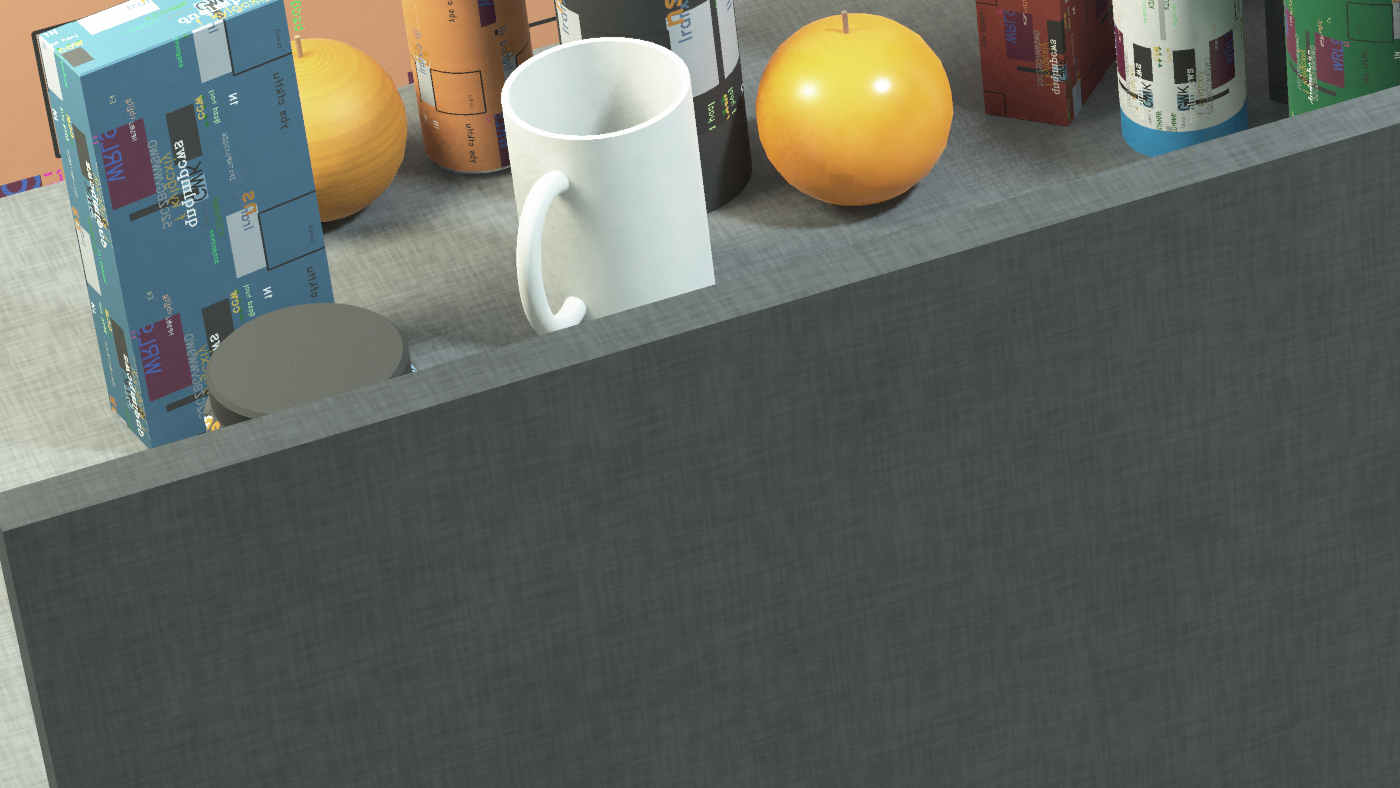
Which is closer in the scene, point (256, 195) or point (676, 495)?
point (676, 495)

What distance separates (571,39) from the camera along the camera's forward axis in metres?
2.402

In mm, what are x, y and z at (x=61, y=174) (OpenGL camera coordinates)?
(-331, 114, -2932)

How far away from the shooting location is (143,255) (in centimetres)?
228.5

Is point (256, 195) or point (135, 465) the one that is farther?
point (256, 195)

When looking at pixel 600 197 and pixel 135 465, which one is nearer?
pixel 135 465

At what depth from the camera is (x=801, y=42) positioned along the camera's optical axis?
2.404 m

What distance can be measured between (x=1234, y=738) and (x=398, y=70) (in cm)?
115.3

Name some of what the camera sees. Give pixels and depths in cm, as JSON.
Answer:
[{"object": "mug", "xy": [605, 180], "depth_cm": 230.2}]

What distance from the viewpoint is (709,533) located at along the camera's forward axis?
1782 millimetres

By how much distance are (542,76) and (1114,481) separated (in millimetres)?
582

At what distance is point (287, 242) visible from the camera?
232.0cm

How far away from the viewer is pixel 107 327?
91.47 inches

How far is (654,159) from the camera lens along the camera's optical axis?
2.305m

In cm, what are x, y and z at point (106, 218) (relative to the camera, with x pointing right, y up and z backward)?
(-23.8, 7.0, -226.8)

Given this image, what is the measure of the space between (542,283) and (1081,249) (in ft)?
1.831

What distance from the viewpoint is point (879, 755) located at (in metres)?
1.855

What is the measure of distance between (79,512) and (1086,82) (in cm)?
87.6
